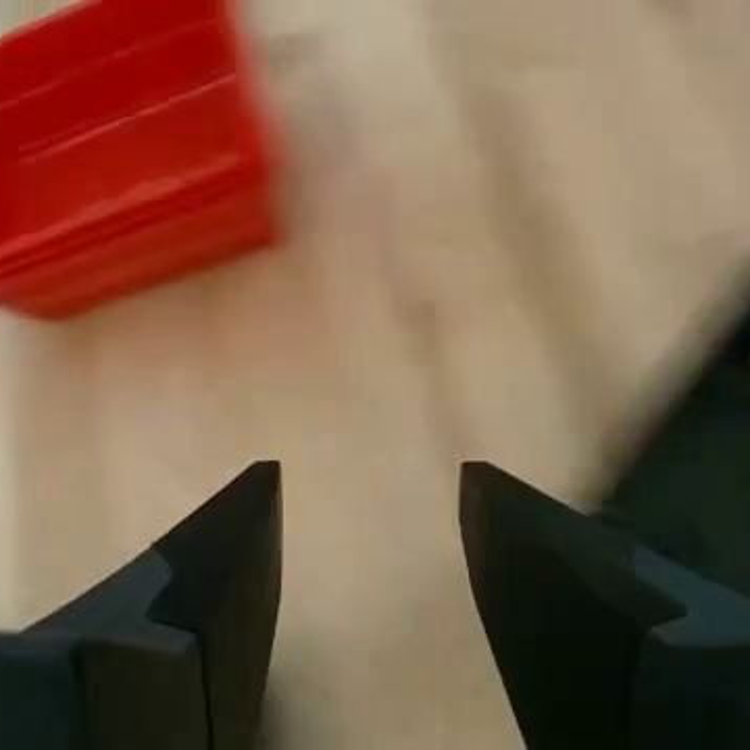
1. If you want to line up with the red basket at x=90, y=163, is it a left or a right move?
left
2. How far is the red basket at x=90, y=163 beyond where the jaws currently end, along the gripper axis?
25.8 cm
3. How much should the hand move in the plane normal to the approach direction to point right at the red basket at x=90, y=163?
left by 12.0 cm, up by 4.3 cm
